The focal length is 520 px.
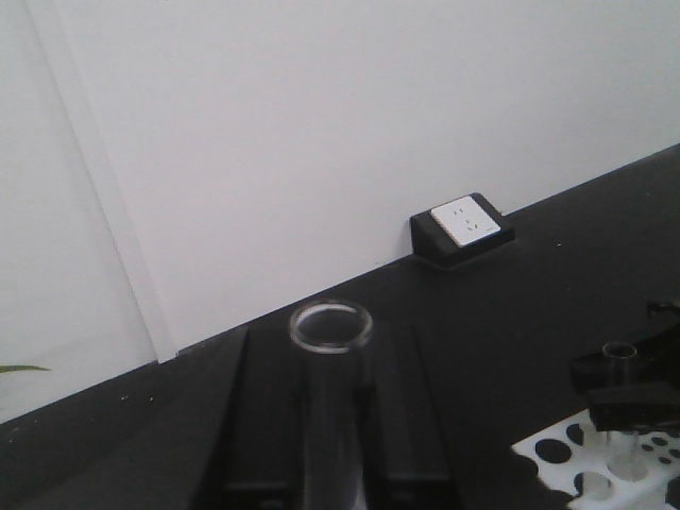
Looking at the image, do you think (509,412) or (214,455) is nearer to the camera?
(214,455)

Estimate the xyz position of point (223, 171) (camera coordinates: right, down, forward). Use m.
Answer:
(-0.143, -0.083, 0.705)

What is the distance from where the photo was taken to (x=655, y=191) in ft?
3.163

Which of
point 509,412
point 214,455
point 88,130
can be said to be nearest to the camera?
point 214,455

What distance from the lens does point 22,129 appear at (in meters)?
0.583

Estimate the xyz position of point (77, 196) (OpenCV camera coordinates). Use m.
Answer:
(-0.300, -0.044, 0.627)

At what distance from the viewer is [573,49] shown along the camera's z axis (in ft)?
3.089

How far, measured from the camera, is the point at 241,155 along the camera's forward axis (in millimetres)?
711

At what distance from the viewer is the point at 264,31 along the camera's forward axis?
0.683 m

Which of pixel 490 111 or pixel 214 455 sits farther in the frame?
pixel 490 111

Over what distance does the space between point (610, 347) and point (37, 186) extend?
59.1 cm

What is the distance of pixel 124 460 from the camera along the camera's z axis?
7.3 centimetres

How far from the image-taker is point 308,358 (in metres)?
0.100

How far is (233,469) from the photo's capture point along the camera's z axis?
79 millimetres

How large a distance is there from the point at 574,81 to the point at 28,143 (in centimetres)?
88.3

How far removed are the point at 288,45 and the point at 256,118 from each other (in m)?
0.106

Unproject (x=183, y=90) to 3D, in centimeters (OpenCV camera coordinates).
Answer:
(-18.2, -17.7, 65.5)

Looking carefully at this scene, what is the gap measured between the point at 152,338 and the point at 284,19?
0.460 m

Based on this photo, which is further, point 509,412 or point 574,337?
point 574,337

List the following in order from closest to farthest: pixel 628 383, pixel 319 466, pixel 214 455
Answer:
pixel 214 455 → pixel 319 466 → pixel 628 383

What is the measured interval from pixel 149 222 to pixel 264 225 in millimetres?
158

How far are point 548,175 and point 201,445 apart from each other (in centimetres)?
103.4

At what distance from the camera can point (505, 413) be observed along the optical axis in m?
0.534
